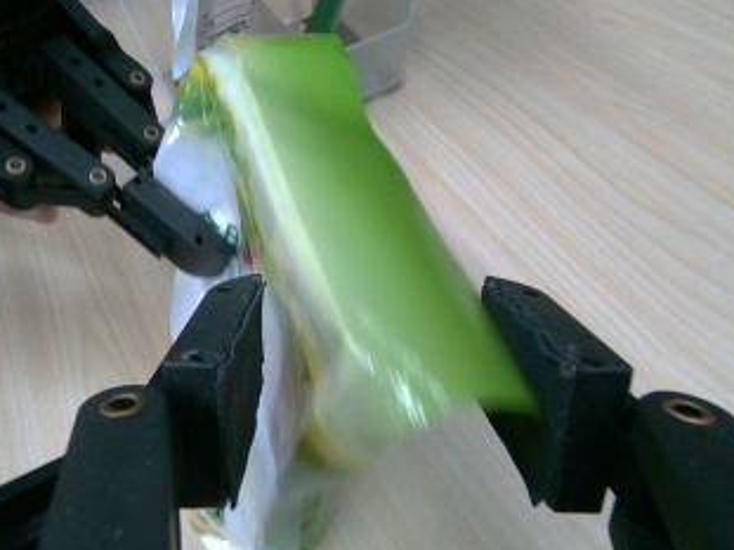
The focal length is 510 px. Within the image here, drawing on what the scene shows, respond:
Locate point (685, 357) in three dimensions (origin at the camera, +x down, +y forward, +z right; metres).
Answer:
(0.038, 0.246, 0.144)

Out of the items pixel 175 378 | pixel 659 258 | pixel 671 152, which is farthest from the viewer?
pixel 671 152

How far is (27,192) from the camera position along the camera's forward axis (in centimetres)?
14.6

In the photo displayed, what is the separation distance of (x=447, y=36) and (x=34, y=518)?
414mm

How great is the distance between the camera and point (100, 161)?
0.153 metres

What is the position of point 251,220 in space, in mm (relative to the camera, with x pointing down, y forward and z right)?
(-15, 138, -32)

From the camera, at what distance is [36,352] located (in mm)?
261

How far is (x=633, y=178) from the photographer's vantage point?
1.013 ft

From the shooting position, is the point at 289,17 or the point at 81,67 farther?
the point at 289,17

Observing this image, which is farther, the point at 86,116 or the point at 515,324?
the point at 86,116

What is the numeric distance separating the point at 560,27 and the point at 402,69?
136 mm

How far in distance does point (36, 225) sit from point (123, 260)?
0.250 feet

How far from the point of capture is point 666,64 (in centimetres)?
36.5

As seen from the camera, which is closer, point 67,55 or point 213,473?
point 213,473

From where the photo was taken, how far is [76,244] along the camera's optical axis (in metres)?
0.303

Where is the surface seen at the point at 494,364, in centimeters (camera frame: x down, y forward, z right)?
(1.5, 8.6, 2.1)

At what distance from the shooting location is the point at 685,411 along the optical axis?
7.1 cm

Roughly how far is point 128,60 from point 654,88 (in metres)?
0.327

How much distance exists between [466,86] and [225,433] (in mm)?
345

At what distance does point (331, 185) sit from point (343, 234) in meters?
0.016

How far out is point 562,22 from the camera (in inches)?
15.82

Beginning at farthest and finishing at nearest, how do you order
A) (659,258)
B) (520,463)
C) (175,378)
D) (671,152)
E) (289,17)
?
1. (289,17)
2. (671,152)
3. (659,258)
4. (520,463)
5. (175,378)

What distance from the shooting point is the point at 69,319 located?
272 mm
